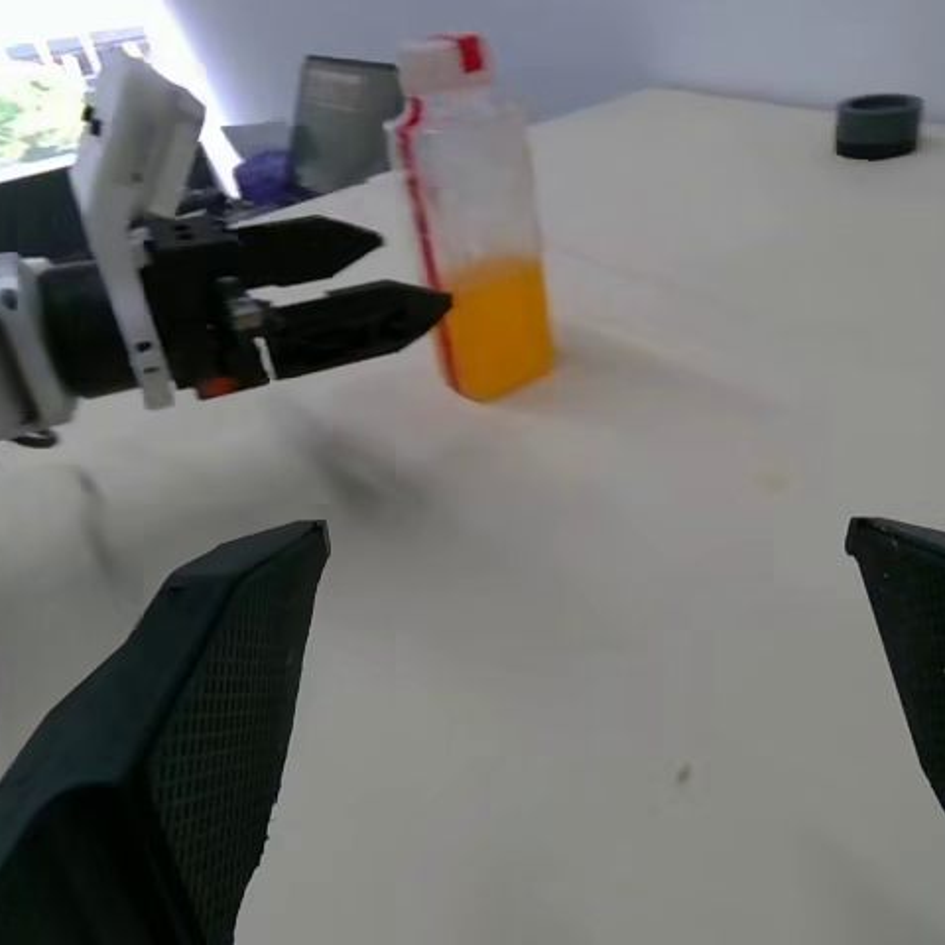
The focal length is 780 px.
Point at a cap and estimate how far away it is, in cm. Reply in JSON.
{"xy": [449, 60], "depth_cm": 31.0}
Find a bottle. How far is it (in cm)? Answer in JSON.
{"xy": [457, 138], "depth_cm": 32.5}
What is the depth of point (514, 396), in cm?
39.2
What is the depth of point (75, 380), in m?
0.280
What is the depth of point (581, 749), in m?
0.224
